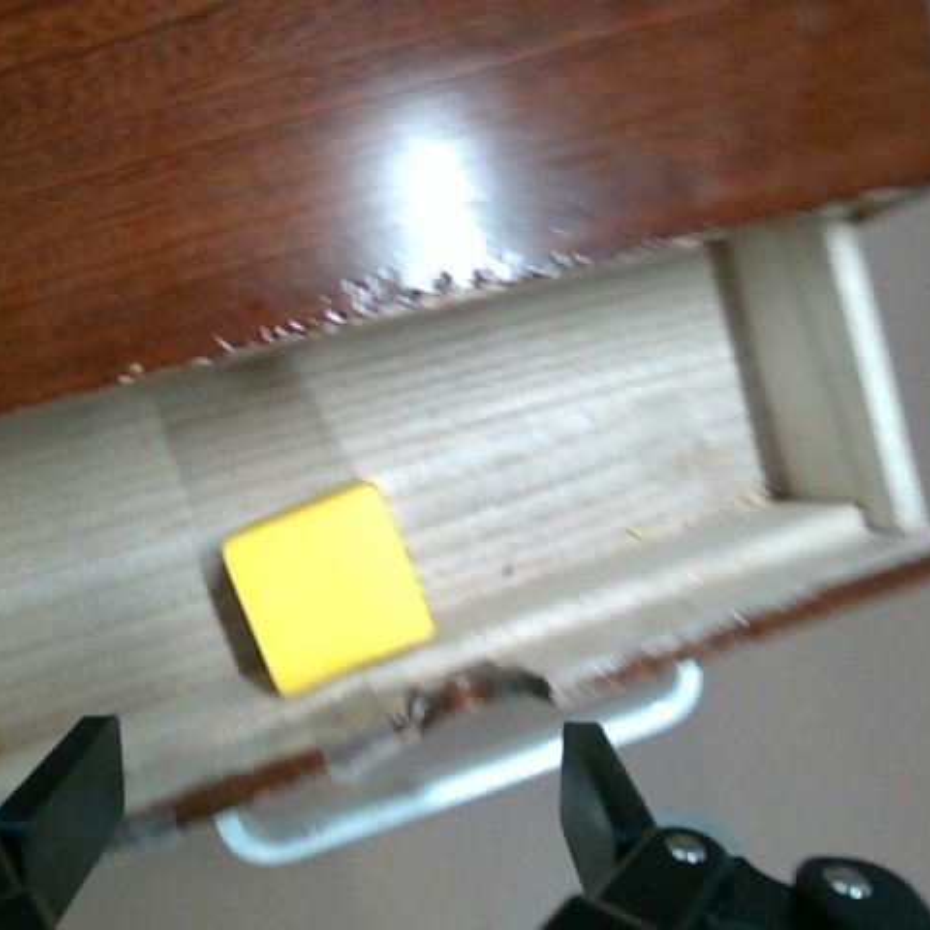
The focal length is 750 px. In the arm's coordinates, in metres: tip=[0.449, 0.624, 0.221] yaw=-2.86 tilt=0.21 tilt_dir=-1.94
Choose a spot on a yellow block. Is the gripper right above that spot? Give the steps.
Yellow block: pixel (322, 576)
Where the gripper would land: (335, 684)
Error right in the image ≈ -0.003 m
Error up in the image ≈ 0.031 m
Image right, in the arm's axes = (cos(yaw), sin(yaw)) = (cos(-2.86), sin(-2.86)) = (-0.961, -0.278)
Image up, in the arm's axes = (-sin(yaw), cos(yaw)) = (0.278, -0.961)
Move = error right * image right + error up * image up = -0.003 * (-0.961, -0.278) + 0.031 * (0.278, -0.961) = (0.012, -0.029) m
New position = tip + move = (0.449, 0.624) + (0.012, -0.029) = (0.461, 0.595) m
Length of the move = sqrt(0.012^2 + (-0.029)^2) = 0.031 m
Lined up (within 0.02 m)? 0.031 >= 0.02, so no
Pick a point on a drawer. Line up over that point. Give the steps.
Drawer: pixel (640, 464)
Where the gripper would land: (335, 684)
Error right in the image ≈ 0.115 m
Error up in the image ≈ 0.064 m
Image right, in the arm's axes = (cos(yaw), sin(yaw)) = (cos(-2.86), sin(-2.86)) = (-0.961, -0.278)
Image up, in the arm's axes = (-sin(yaw), cos(yaw)) = (0.278, -0.961)
Move = error right * image right + error up * image up = 0.115 * (-0.961, -0.278) + 0.064 * (0.278, -0.961) = (-0.093, -0.093) m
New position = tip + move = (0.449, 0.624) + (-0.093, -0.093) = (0.356, 0.531) m
Length of the move = sqrt((-0.093)^2 + (-0.093)^2) = 0.132 m
Lined up to begin with (within 0.02 m)? 0.132 >= 0.02, so no
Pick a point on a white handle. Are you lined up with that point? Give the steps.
White handle: pixel (646, 712)
Where the gripper would land: (335, 684)
Error right in the image ≈ 0.106 m
Error up in the image ≈ -0.020 m
Image right, in the arm's axes = (cos(yaw), sin(yaw)) = (cos(-2.86), sin(-2.86)) = (-0.961, -0.278)
Image up, in the arm's axes = (-sin(yaw), cos(yaw)) = (0.278, -0.961)
Move = error right * image right + error up * image up = 0.106 * (-0.961, -0.278) + (-0.020) * (0.278, -0.961) = (-0.107, -0.010) m
New position = tip + move = (0.449, 0.624) + (-0.107, -0.010) = (0.342, 0.614) m
Length of the move = sqrt((-0.107)^2 + (-0.010)^2) = 0.107 m
Lined up (within 0.02 m)? 0.107 >= 0.02, so no
